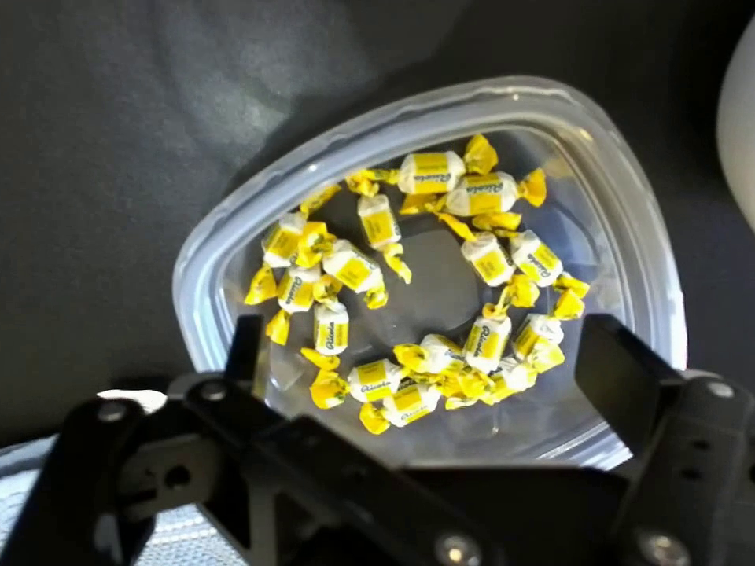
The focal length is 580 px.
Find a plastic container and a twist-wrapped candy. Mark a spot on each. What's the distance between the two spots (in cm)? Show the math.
Plastic container: at (537, 415), depth: about 27.7 cm
Twist-wrapped candy: at (411, 403), depth: about 27.2 cm
Difference in the image plane: about 6.1 cm
Depth difference = 27.7 - 27.2 = 0.5 cm
Total distance = sqrt(difference in the image plane^2 + depth difference^2) = sqrt(6.1^2 + 0.5^2) = 6.1 cm
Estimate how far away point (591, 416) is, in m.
0.27
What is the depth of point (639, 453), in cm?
13.1
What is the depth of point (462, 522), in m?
0.07
